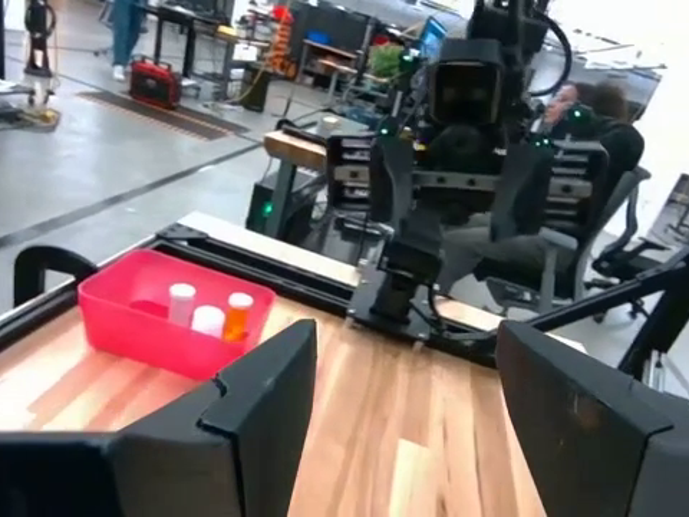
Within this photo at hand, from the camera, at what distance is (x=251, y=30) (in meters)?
4.863

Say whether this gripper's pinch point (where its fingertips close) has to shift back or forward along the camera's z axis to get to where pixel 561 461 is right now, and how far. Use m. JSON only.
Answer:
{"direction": "back", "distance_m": 0.033}

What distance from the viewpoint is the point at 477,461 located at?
0.503 meters

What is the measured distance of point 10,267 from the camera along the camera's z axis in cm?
204.2

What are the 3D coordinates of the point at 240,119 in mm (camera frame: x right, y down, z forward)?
(-1164, -1561, 5328)

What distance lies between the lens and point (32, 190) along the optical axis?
2.718 metres

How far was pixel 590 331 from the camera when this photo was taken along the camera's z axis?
9.097 feet

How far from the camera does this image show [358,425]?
507mm

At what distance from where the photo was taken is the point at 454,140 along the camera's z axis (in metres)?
0.333

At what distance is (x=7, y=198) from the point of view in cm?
256.3

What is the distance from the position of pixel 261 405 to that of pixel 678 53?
506.9 cm

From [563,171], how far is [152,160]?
378.8cm

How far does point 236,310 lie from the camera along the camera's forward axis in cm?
55.3

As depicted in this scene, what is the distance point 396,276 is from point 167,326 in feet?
1.048

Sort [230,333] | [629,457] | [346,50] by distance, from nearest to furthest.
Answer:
[629,457]
[230,333]
[346,50]

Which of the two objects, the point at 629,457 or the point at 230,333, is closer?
the point at 629,457

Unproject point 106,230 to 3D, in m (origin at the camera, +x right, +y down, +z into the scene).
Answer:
(-1.257, -0.148, 2.541)

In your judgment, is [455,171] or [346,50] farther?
[346,50]

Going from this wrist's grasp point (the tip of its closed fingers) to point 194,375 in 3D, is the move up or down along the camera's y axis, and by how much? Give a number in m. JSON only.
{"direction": "down", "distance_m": 0.106}

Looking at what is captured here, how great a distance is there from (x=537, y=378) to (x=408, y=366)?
56.2cm

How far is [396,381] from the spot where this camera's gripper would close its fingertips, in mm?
508

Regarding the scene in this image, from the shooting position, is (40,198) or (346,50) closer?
(40,198)

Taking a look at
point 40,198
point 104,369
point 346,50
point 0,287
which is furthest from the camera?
point 346,50

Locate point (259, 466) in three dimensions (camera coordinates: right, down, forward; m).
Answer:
(-0.013, 0.031, 0.069)

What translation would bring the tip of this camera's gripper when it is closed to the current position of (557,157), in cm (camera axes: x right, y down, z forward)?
(13.2, -9.1, 20.7)

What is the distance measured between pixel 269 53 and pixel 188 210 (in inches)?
102.47

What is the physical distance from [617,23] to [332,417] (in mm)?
4723
